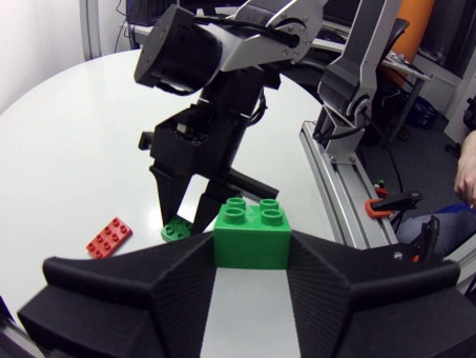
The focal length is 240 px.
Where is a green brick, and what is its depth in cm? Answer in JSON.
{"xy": [252, 230], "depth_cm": 9.2}
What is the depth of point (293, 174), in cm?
39.4
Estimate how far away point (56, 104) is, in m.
0.46
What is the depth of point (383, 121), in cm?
179.6
